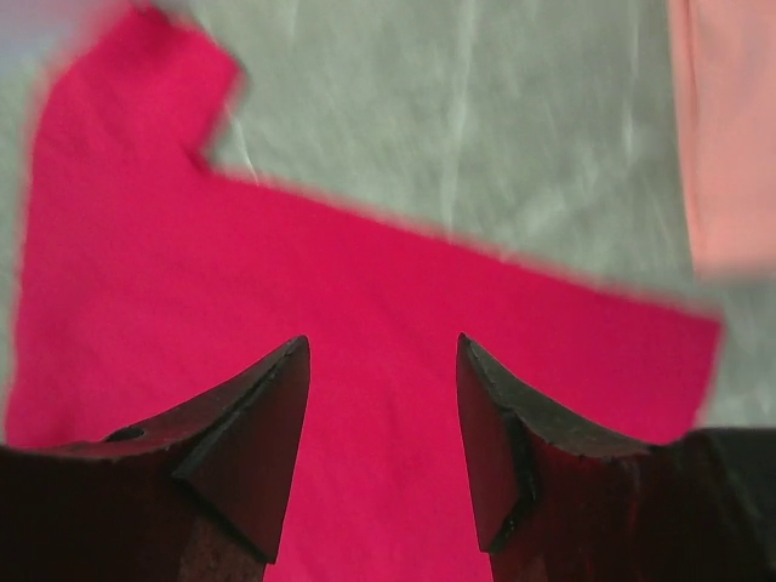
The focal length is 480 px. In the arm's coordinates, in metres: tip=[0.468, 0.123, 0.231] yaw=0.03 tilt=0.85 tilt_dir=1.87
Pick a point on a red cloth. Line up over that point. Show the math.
Red cloth: pixel (171, 269)
Going straight down, the gripper lands at: (477, 296)
Error right in the image ~ -0.269 m
Error up in the image ~ 0.019 m
Image right, in the arm's axes = (cos(yaw), sin(yaw)) = (cos(0.03), sin(0.03)) = (1.000, 0.030)
Image up, in the arm's axes = (-sin(yaw), cos(yaw)) = (-0.030, 1.000)
Move = error right * image right + error up * image up = -0.269 * (1.000, 0.030) + 0.019 * (-0.030, 1.000) = (-0.270, 0.011) m
Goal = tip + move = (0.468, 0.123) + (-0.270, 0.011) = (0.198, 0.134) m
Distance to move = sqrt((-0.270)**2 + 0.011**2) = 0.270 m
Lined up to begin with (within 0.02 m)? 0.270 >= 0.02, so no
